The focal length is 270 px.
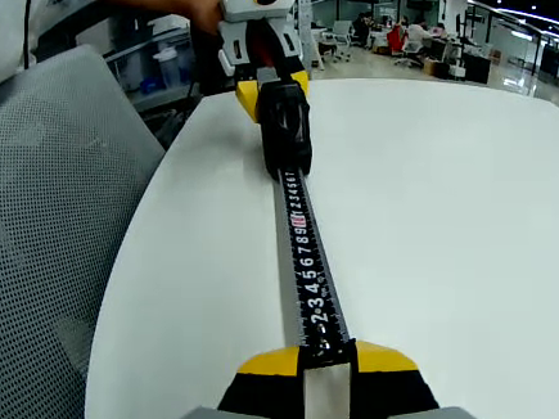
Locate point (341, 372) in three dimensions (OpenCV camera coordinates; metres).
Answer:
(0.029, 0.085, 0.121)

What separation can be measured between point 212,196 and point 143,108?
104.2cm

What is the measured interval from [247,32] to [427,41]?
16.213ft

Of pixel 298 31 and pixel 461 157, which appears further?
pixel 298 31

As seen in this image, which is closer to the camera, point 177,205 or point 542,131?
point 177,205

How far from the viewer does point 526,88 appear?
9.756 feet

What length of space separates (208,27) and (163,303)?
0.308m

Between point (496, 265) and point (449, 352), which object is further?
point (496, 265)

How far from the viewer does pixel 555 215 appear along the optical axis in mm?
172

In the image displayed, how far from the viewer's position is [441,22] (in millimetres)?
4066

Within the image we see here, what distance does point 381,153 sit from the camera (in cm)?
28.6

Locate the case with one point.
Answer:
(284,122)

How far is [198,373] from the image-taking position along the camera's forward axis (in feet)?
0.428

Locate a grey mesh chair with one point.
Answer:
(5, 248)

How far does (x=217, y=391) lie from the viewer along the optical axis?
0.398 feet

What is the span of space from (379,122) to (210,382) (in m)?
0.367

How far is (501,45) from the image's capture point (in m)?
3.501

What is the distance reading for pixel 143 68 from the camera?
3.678 feet

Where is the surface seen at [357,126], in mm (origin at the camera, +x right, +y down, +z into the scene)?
(104, -114, 348)
